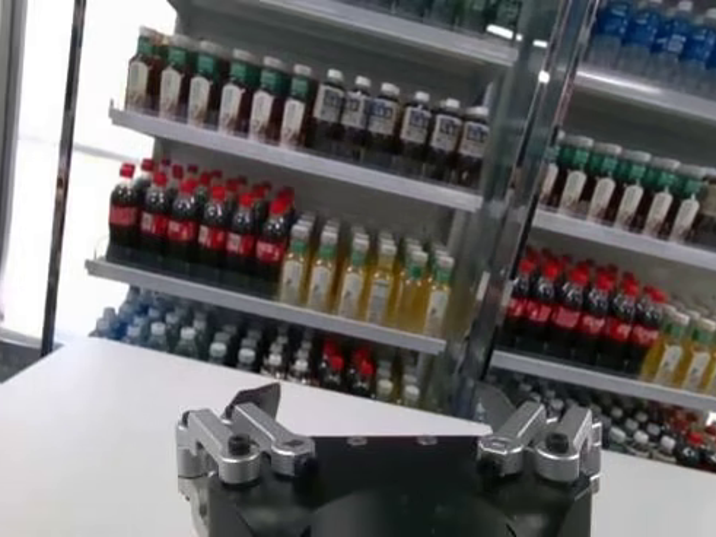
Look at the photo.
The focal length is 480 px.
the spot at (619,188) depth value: 1170mm
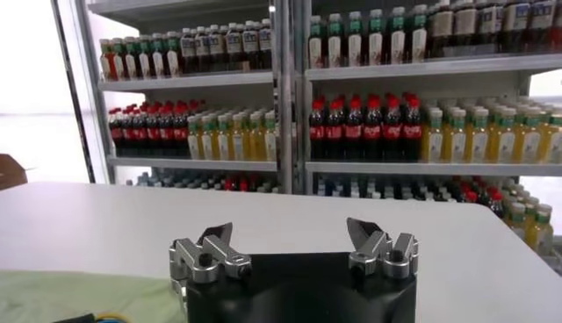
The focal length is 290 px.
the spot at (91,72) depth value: 2005mm
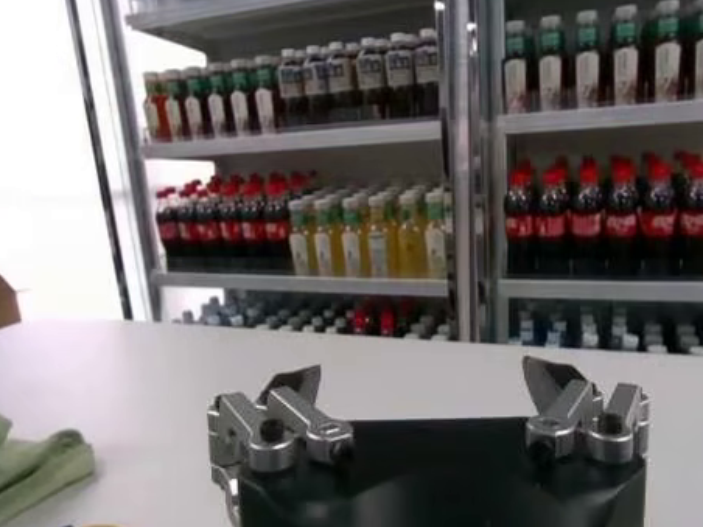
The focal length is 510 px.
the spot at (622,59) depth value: 948mm
